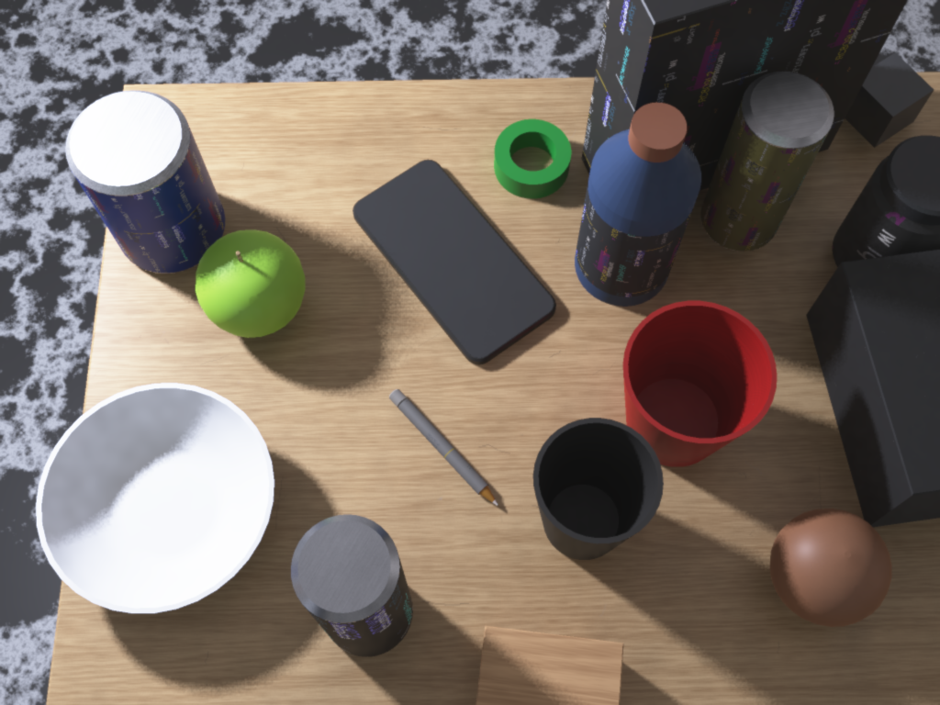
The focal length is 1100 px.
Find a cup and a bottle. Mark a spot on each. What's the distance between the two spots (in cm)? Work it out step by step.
Cup: at (696, 380), depth ~ 70.2 cm
Bottle: at (637, 207), depth ~ 62.4 cm
Difference in the image plane ~ 11.1 cm
Depth difference = 70.2 - 62.4 = 7.8 cm
Straight-line distance = sqrt(difference in the image plane**2 + depth difference**2) = sqrt(11.1**2 + 7.8**2) = 13.6 cm
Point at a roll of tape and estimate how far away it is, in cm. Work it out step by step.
Pixel: (536, 139)
Edges: (532, 119), (532, 198)
Span in pixels = 198 - 119 = 79 px
Actual span ~ 5.6 cm
Depth = focal length * actual span / span in pixels = 1100 * 5.6 / 79 = 78.0 cm
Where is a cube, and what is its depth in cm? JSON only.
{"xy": [888, 100], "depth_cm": 74.9}
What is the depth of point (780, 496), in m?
0.683
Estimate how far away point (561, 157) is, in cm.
75.6
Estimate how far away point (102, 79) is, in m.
1.909
